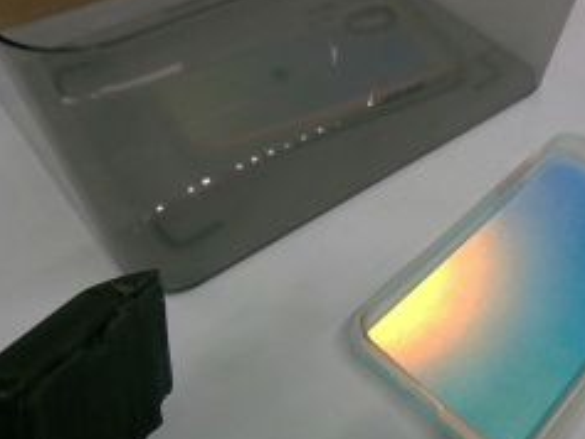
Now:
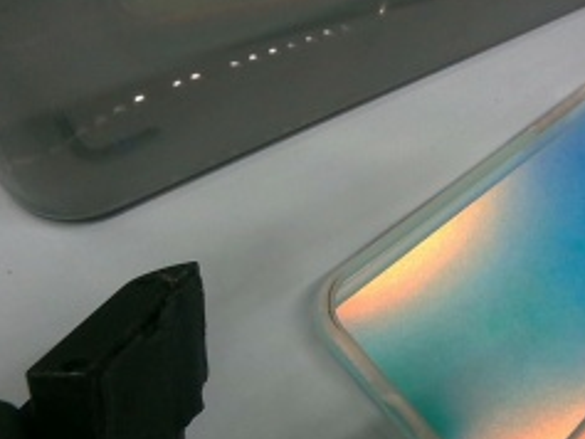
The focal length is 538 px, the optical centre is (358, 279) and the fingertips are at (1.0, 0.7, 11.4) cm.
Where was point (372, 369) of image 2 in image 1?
[399, 370]
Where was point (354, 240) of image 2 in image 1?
[376, 282]
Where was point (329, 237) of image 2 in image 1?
[357, 282]
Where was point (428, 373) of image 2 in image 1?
[441, 369]
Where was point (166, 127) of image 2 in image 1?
[226, 218]
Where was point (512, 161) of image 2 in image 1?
[486, 214]
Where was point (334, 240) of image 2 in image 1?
[361, 284]
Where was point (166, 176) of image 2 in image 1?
[233, 252]
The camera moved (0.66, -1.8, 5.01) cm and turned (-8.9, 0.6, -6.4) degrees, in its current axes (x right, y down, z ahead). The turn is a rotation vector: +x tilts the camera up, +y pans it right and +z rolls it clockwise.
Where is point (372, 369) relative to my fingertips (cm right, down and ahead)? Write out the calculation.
Match in image 1: (399, 370)
Lens distortion: small
With the camera's turn undone = (399, 370) rotated by (8.9, -0.6, 6.4) degrees = (387, 289)
Parallax in y = 289 - 369 = -80 px
Pixels from centre = 289 - 279 = 10 px
Depth = (focal length × move down - pixels from centre × move ahead) / parallax = (538 × (-1.8) - 10 × 5.01) / (-80) = (-968.4 - 50.1) / (-80) = -1018.5 / (-80) = 12.7 cm
Right of the camera = (x - centre x) × depth / focal length = (372 - 358) × 12.7 / 538 = 0.3 cm
Down from the camera = (y - centre y) × depth / focal length = (369 - 279) × 12.7 / 538 = 2.1 cm
From the fingertips = (right, down, depth) - fingertips = (0.3, 2.1, 12.7) - (1.0, 0.7, 11.4) = (-0.7, 1.4, 1.3) cm
Between the fingers? maybe
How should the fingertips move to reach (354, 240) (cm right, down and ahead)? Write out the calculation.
Match in image 1: (376, 282)
Lens distortion: small
With the camera's turn undone = (376, 282) rotated by (8.9, -0.6, 6.4) degrees = (375, 200)
Parallax in y = 200 - 240 = -40 px
Pixels from centre = 200 - 279 = -79 px
Depth = (focal length × move down - pixels from centre × move ahead) / parallax = (538 × (-1.8) - (-79) × 5.01) / (-40) = (-968.4 - (-395.79)) / (-40) = -572.61 / (-40) = 14.3 cm
Right of the camera = (x - centre x) × depth / focal length = (354 - 358) × 14.3 / 538 = -0.1 cm
Down from the camera = (y - centre y) × depth / focal length = (240 - 279) × 14.3 / 538 = -1.0 cm
From the fingertips = (right, down, depth) - fingertips = (-0.1, -1.0, 14.3) - (1.0, 0.7, 11.4) = (-1.1, -1.7, 2.9) cm
Between the fingers? no
